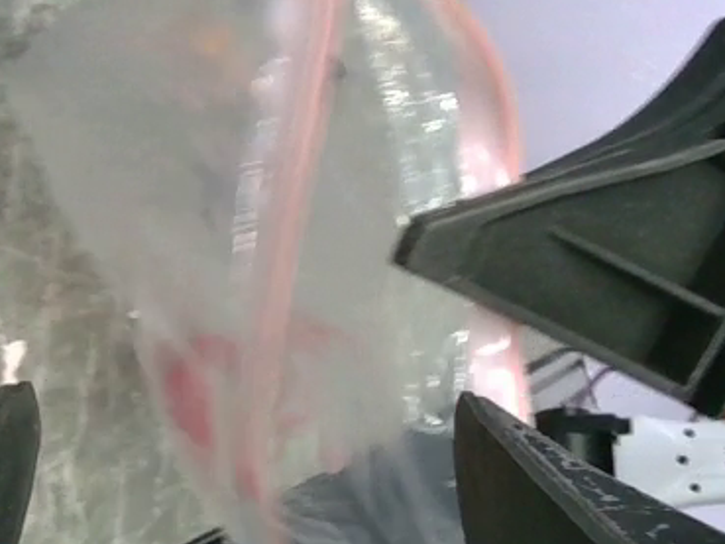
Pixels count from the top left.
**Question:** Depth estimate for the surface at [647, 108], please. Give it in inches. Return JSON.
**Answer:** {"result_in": 9.3}

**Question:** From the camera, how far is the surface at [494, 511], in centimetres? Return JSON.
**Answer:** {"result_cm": 12.2}

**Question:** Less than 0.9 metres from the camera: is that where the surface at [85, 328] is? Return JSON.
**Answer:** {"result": true}

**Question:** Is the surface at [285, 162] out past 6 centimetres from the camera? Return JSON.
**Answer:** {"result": true}

